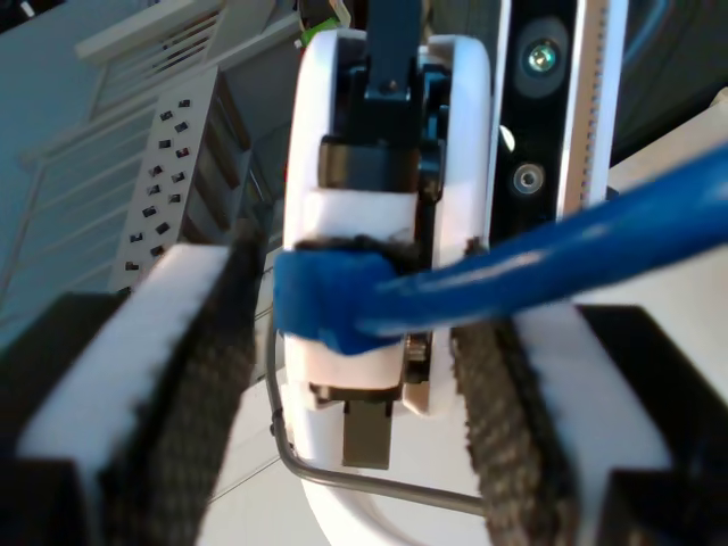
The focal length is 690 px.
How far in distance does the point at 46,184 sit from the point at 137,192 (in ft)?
1.29

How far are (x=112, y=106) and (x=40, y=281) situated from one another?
844 mm

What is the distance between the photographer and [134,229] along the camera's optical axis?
3078 millimetres

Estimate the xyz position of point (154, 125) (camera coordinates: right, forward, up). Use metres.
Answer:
(-0.994, 3.176, 0.660)

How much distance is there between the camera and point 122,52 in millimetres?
2983

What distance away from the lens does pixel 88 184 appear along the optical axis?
3142 mm

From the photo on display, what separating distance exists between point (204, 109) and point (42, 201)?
821mm

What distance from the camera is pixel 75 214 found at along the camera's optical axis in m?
3.14

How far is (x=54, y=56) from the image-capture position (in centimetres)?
292.9

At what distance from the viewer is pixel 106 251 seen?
3.17 m

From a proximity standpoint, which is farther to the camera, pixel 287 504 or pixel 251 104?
pixel 251 104

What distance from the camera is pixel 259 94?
142.83 inches

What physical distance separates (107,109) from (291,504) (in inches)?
88.86

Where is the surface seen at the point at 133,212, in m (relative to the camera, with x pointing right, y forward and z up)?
(-1.060, 3.093, 0.260)

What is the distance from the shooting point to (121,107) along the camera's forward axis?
314.0 centimetres

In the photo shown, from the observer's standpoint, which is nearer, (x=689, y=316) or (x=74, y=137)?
(x=689, y=316)
